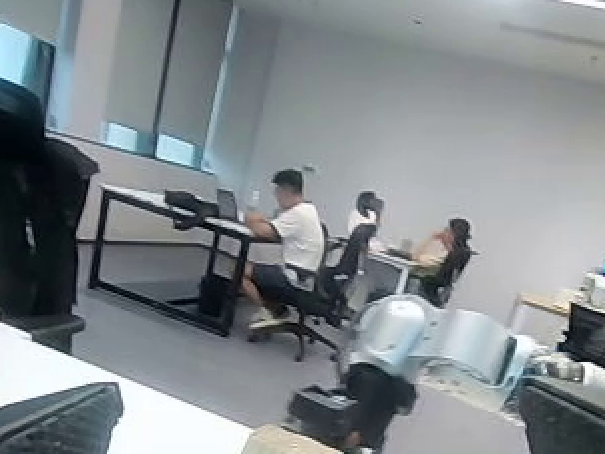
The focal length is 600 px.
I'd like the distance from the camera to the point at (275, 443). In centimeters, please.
21.8 cm
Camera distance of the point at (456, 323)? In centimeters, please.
43.0 cm
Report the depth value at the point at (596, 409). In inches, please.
2.9 in
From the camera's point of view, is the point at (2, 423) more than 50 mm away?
yes
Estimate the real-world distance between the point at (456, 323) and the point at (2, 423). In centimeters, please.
39.3 cm
